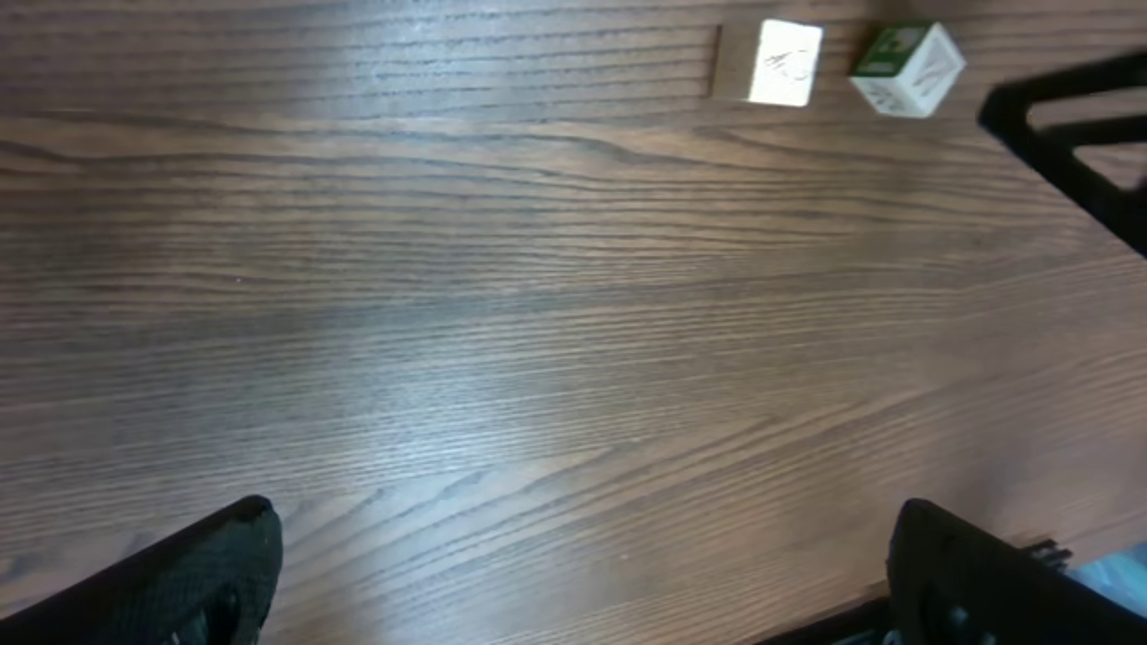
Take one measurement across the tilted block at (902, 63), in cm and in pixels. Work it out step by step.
Physical size ≈ 4.1 cm
Edge pixels: (875, 42), (945, 97)
Size in the image = √((945 - 875)² + (97 - 42)²) = 89 px
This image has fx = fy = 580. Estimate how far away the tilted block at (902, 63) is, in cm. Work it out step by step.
Depth = focal length × physical size / size in the image = 580 × 4.1 / 89 = 26.7 cm
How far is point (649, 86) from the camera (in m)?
0.246
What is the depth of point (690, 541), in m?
0.367
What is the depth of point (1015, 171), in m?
0.349
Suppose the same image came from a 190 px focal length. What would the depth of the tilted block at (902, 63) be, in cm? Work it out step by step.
Depth = focal length × physical size / size in the image = 190 × 4.1 / 89 = 8.8 cm
